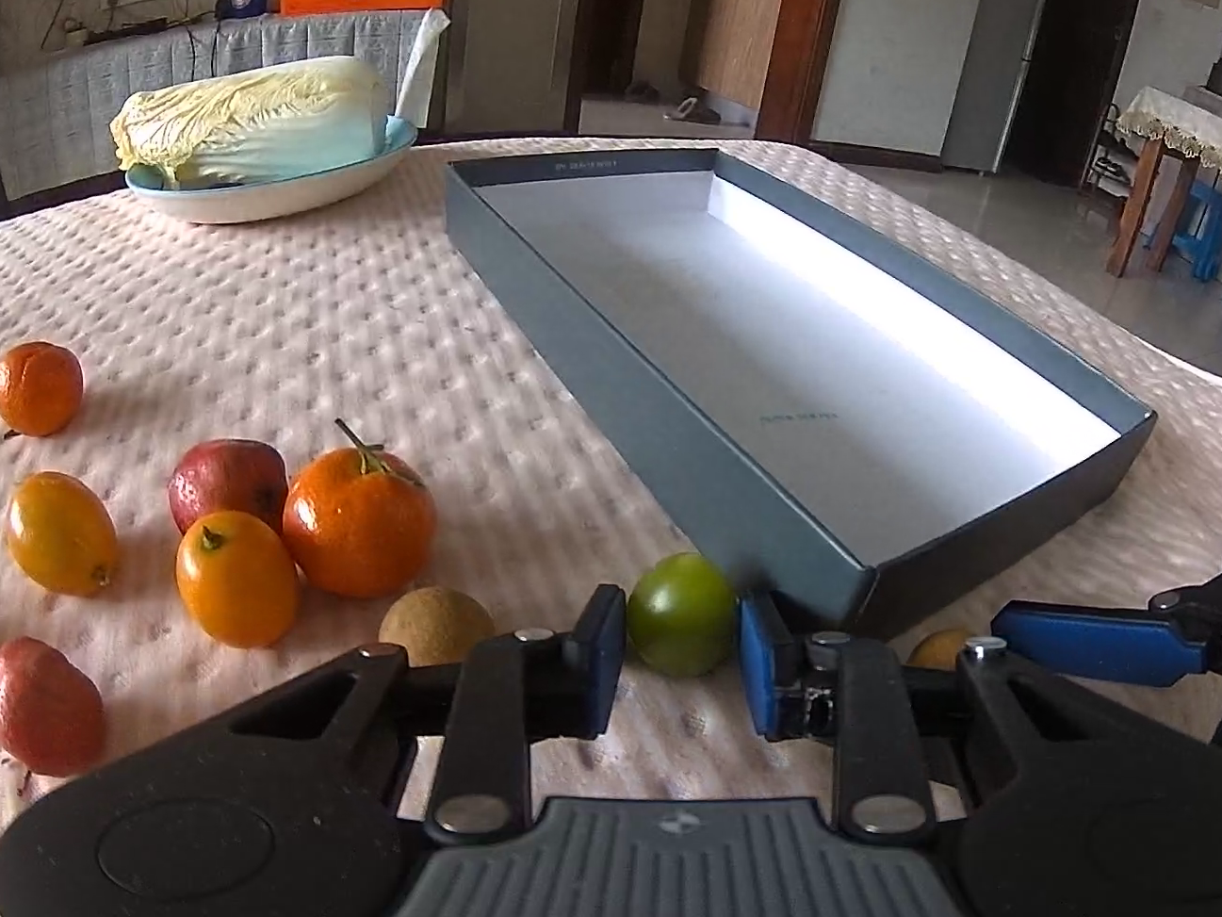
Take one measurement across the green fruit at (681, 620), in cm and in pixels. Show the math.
True span ≈ 2.9 cm
Opposite edges: (681, 552), (681, 679)
Span in pixels = 679 − 552 = 127 px
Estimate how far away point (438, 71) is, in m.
1.75
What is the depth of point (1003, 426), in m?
0.28
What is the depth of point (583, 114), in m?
2.75
